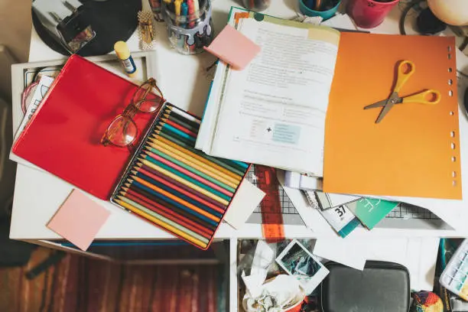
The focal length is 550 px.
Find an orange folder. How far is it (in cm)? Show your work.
Position in the image: (404, 126)
Edges: (391, 36), (394, 195)
Apparent span = √((394 − 391)² + (195 − 36)²) = 159 px
True span ≈ 28.2 cm
Distance from the camera = focal length × true span / apparent span = 550 × 28.2 / 159 = 97.5 cm
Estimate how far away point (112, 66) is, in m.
1.029
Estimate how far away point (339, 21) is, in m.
1.043
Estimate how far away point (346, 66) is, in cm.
100.1
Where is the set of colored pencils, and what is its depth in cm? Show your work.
Position in the image: (179, 180)
Edges: (153, 125), (208, 245)
Apparent span = √((208 − 153)² + (245 − 125)²) = 132 px
True span ≈ 23.1 cm
Distance from the camera = focal length × true span / apparent span = 550 × 23.1 / 132 = 96.2 cm
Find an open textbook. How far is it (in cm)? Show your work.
Position in the image: (274, 96)
Edges: (248, 160), (301, 23)
Apparent span = √((301 − 248)² + (160 − 23)²) = 147 px
True span ≈ 25.7 cm
Distance from the camera = focal length × true span / apparent span = 550 × 25.7 / 147 = 96.2 cm
